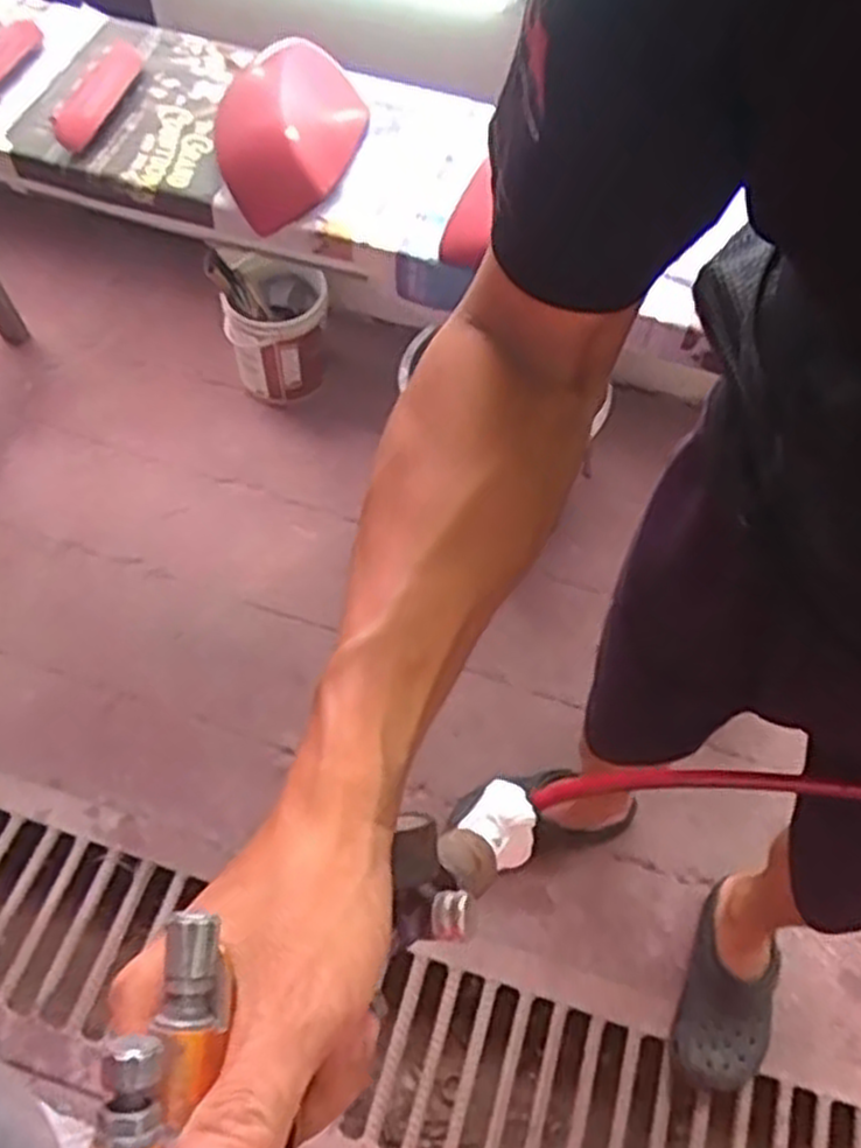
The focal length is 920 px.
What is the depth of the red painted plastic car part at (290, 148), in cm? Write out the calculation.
Opposite edges: (221, 178), (356, 88)
Actual size ≈ 16.6 cm
Size in pixels = sqrt((356 - 221)^2 + (178 - 88)^2) = 162 px
Distance from the camera = focal length * actual size / size in pixels = 920 * 16.6 / 162 = 94.3 cm
